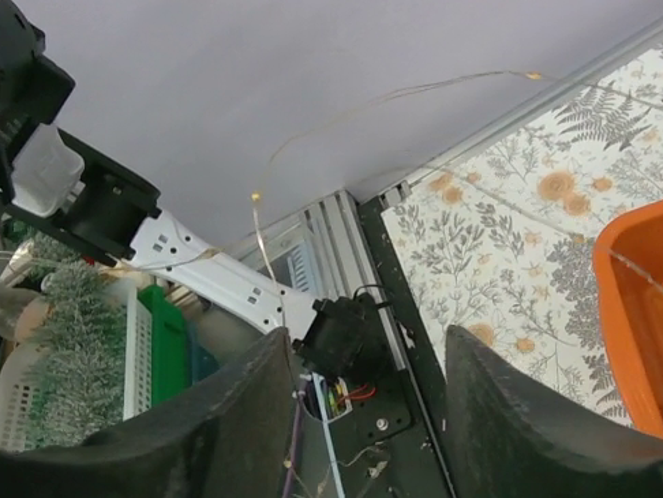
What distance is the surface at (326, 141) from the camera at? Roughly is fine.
80cm
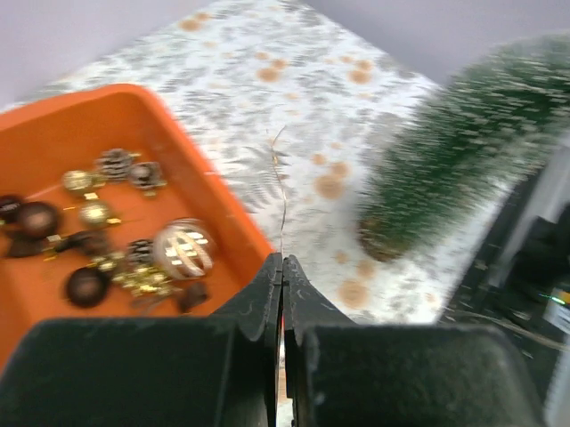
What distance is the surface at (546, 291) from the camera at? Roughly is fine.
49cm
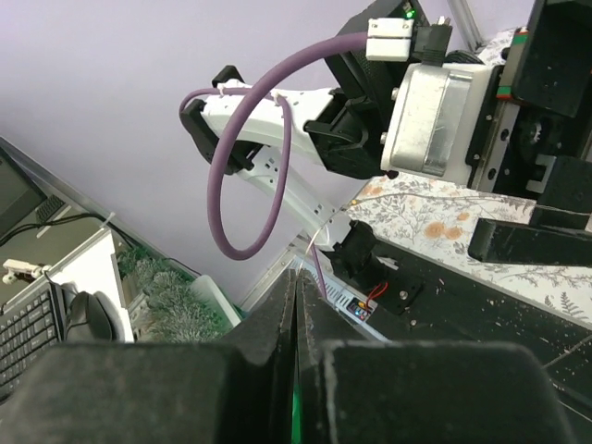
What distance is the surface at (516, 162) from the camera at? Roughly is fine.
20cm
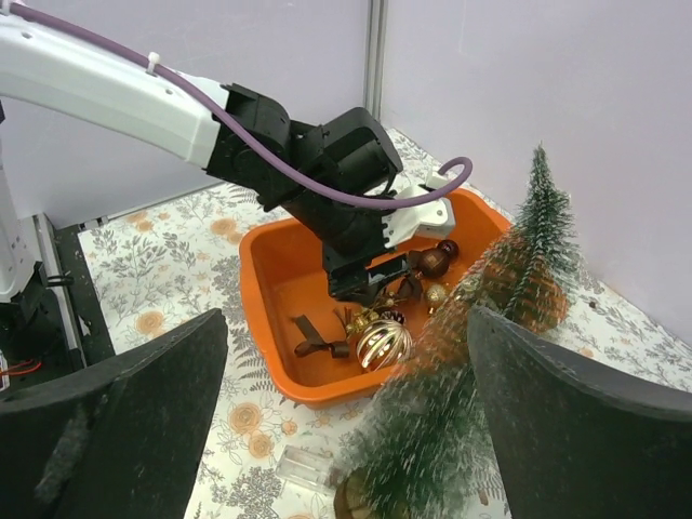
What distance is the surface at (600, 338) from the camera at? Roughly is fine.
62cm
